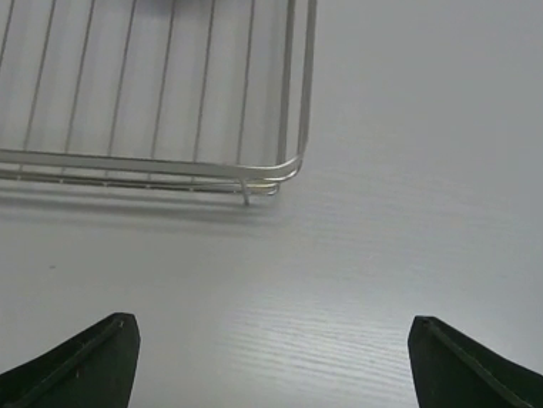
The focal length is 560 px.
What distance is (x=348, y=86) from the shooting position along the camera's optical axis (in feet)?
1.435

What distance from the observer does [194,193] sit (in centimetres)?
40.9

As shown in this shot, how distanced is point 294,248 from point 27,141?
21.3 centimetres

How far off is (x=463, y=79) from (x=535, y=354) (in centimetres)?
21.3

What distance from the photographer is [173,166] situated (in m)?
0.311

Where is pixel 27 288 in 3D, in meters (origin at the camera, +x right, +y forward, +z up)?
(-0.169, 0.386, -0.059)

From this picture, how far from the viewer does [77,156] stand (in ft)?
0.994

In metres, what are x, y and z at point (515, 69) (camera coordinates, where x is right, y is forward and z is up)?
(0.191, 0.444, 0.105)

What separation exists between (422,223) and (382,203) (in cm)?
3.2

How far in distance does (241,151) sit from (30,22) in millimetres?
202

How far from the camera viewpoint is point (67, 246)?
0.396 m

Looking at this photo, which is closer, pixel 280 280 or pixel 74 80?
pixel 280 280

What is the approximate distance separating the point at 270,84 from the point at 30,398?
0.373m

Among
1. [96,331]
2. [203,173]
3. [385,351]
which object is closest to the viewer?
[96,331]

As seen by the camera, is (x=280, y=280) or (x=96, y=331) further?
(x=280, y=280)

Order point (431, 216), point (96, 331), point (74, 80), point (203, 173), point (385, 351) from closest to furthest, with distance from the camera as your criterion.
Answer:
1. point (96, 331)
2. point (203, 173)
3. point (385, 351)
4. point (431, 216)
5. point (74, 80)

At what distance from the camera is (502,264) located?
392 mm

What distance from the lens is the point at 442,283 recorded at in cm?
38.8

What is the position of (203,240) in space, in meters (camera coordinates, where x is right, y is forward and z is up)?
(-0.048, 0.398, -0.026)

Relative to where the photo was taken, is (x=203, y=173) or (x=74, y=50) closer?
(x=203, y=173)

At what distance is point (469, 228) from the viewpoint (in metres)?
0.400

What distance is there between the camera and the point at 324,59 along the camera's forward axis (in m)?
0.445

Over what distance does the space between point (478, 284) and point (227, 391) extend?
7.42 inches
